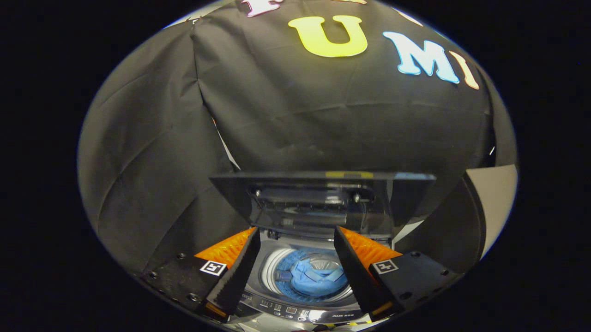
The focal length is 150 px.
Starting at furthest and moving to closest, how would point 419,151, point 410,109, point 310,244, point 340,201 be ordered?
point 419,151, point 410,109, point 310,244, point 340,201

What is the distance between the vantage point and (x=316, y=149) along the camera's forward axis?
2.369 feet

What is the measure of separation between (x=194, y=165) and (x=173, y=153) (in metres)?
0.123

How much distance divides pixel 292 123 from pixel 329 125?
16.8 cm

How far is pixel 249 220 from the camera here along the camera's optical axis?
33.7cm

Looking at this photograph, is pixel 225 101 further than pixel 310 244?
Yes

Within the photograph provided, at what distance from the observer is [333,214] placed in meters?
0.233

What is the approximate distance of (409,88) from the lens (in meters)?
0.430

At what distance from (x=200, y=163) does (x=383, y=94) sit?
34.94 inches

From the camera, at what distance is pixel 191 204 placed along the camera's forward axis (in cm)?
56.3

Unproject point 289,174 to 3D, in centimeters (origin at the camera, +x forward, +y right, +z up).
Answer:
(20.9, -1.4, -0.4)

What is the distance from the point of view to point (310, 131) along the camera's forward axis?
26.54 inches

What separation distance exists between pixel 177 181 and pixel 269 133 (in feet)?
1.630

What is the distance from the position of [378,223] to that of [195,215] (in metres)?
0.750

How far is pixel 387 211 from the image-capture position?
20.2cm

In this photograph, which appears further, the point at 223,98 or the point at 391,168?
the point at 391,168

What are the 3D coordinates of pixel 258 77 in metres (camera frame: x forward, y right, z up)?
(0.506, -0.174, 0.465)

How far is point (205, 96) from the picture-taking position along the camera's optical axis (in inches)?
19.82

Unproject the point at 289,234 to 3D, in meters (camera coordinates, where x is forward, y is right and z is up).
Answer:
(0.348, -0.024, -0.179)

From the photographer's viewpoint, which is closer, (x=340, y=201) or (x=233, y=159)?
(x=340, y=201)

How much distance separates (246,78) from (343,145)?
57.1 centimetres

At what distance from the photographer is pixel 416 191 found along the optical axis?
0.537ft

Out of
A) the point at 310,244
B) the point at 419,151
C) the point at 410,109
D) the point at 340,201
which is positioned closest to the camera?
the point at 340,201
